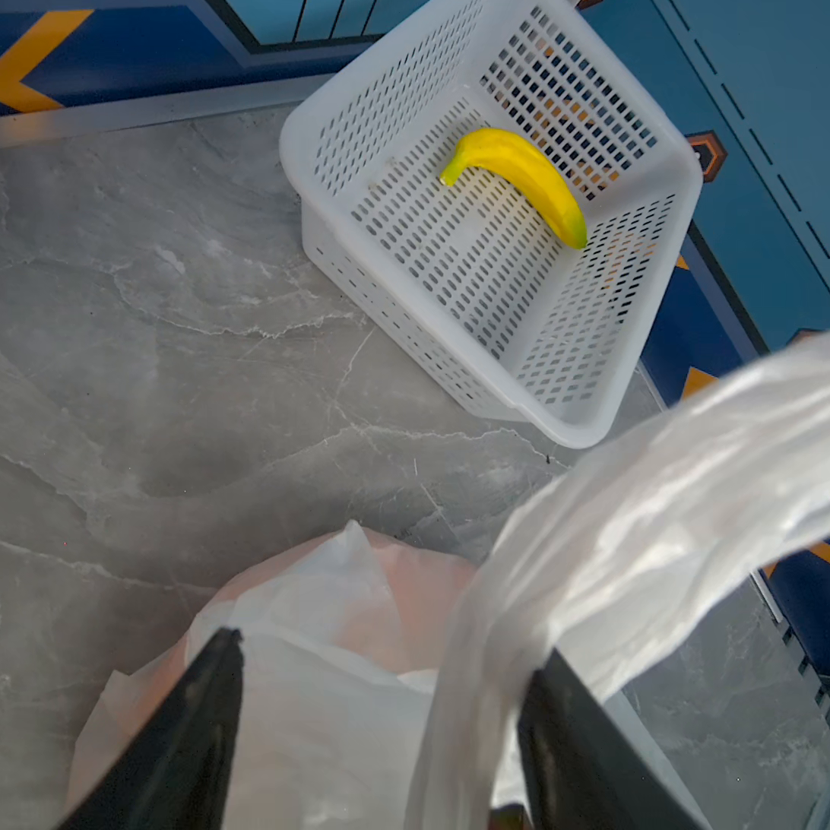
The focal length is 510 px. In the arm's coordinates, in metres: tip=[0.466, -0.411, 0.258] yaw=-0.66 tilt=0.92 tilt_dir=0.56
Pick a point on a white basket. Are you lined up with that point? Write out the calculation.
White basket: at (526, 318)
Where the gripper would land if lowered straight down: (201, 611)
Gap right in the picture: about 0.253 m
Gap up in the picture: about 0.219 m
Picture right, in the arm's axes = (cos(yaw), sin(yaw)) = (cos(-0.66), sin(-0.66)) = (0.790, -0.613)
Picture up, in the arm's axes = (-sin(yaw), cos(yaw)) = (0.613, 0.790)
Move = gap right * picture right + gap up * picture up = 0.253 * (0.790, -0.613) + 0.219 * (0.613, 0.790) = (0.334, 0.018) m
Target = tip + move = (0.466, -0.411) + (0.334, 0.018) = (0.800, -0.393) m
Distance to move = sqrt(0.334^2 + 0.018^2) = 0.334 m
Lined up (within 0.02 m)? 0.334 >= 0.02, so no
